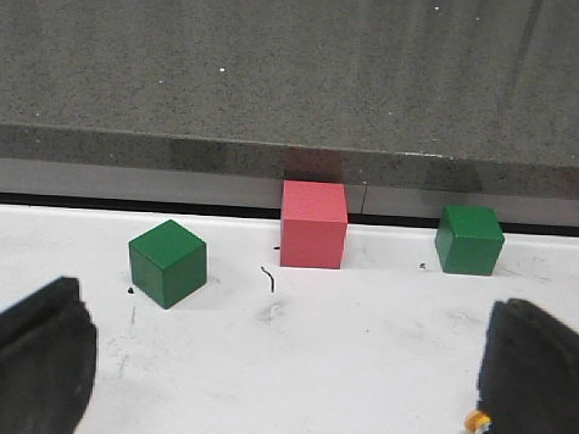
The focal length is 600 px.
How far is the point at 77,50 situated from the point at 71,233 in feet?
0.77

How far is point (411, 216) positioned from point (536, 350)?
550mm

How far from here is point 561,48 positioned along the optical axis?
0.83m

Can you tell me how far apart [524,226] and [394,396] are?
27.2 centimetres

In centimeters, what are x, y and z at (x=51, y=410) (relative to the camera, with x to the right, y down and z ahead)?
(-3.4, 2.8, 8.9)

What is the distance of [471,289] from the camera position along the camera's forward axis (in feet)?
1.88

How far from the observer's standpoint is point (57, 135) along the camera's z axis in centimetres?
57.0

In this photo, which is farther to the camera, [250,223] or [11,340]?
[250,223]

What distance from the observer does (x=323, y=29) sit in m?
0.81

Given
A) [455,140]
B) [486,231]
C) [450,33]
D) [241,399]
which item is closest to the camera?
[241,399]

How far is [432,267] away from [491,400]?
19.70 inches

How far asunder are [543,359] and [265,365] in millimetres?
414

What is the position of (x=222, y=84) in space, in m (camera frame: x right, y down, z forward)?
(-0.074, -0.146, 0.657)

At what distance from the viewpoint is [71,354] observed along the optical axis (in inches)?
3.64

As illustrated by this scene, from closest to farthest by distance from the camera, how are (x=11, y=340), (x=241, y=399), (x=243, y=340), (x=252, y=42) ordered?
(x=11, y=340) < (x=241, y=399) < (x=243, y=340) < (x=252, y=42)

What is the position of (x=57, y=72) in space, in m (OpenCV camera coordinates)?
(-0.249, -0.155, 0.646)

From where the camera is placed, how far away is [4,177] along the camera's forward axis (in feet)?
1.99

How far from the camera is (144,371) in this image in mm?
474

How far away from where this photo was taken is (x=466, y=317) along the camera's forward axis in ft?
1.78

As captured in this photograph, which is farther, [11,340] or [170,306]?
[170,306]

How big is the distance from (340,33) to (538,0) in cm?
41.3

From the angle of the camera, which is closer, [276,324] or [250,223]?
[276,324]

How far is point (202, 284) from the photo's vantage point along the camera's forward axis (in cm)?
54.7
